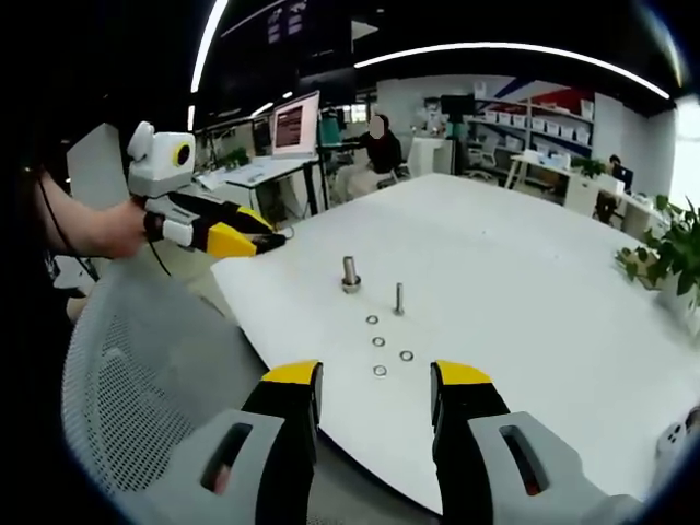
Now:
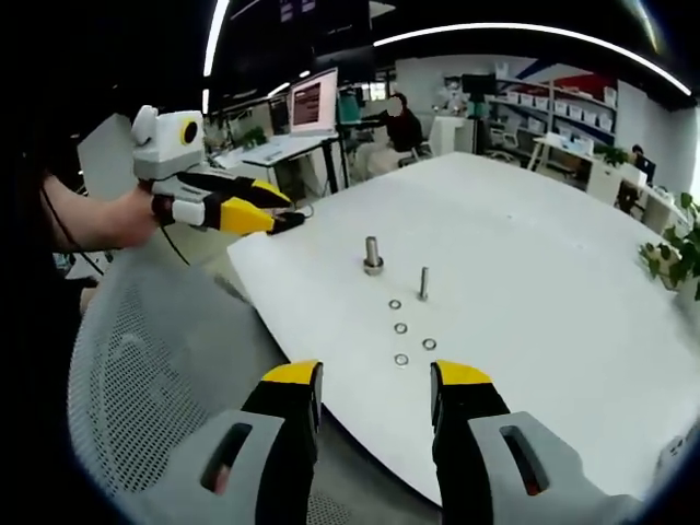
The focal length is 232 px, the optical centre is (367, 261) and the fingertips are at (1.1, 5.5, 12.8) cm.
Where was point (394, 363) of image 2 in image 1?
[373, 374]
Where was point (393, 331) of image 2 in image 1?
[371, 345]
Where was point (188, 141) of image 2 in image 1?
[181, 163]
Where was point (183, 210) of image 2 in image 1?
[172, 230]
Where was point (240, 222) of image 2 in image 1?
[225, 246]
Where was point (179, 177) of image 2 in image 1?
[171, 197]
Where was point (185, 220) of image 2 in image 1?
[174, 239]
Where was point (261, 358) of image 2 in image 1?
[247, 375]
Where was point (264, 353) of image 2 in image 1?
[249, 371]
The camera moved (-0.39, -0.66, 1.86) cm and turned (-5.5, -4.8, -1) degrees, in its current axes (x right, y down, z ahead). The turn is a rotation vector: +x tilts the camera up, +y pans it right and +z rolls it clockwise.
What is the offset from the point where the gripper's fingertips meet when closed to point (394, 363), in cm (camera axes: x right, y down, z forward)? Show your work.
Same point in image 1: (373, 374)
Lens distortion: too large to triangulate
Depth by eye ~ 26.4 cm
Right of the camera ~ 3.3 cm
Down from the camera ~ 12.5 cm
From the fingertips = (right, down, depth) - fingertips = (3.3, 12.5, 26.4) - (1.1, 5.5, 12.8) = (2.2, 7.0, 13.6) cm
If I closed now, would that point be between the fingertips? no
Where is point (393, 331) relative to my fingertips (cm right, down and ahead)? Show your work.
Same point in image 1: (371, 345)
Lens distortion: too large to triangulate
Depth by eye ~ 30.1 cm
Right of the camera ~ 3.5 cm
Down from the camera ~ 9.5 cm
From the fingertips = (right, down, depth) - fingertips = (3.5, 9.5, 30.1) - (1.1, 5.5, 12.8) = (2.4, 4.0, 17.3) cm
If I closed now, would that point be between the fingertips? no
